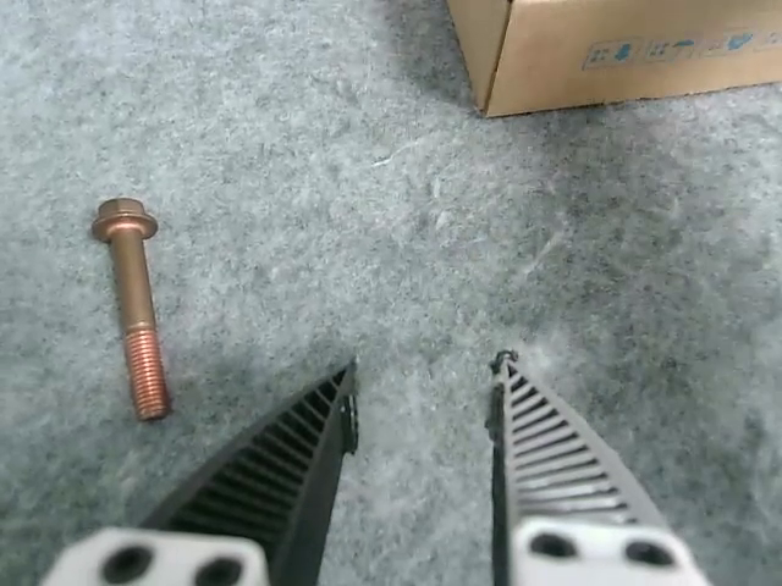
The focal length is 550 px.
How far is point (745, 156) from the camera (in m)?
0.21
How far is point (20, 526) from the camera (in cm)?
15.7
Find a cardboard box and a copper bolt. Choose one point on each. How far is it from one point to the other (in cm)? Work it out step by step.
Cardboard box: at (535, 54), depth: about 19.2 cm
Copper bolt: at (124, 225), depth: about 18.4 cm
Difference across the image: about 15.1 cm
Depth difference = 19.2 - 18.4 = 0.8 cm
Total distance = sqrt(difference across the image^2 + depth difference^2) = sqrt(15.1^2 + 0.8^2) = 15.1 cm
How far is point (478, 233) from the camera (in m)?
0.20
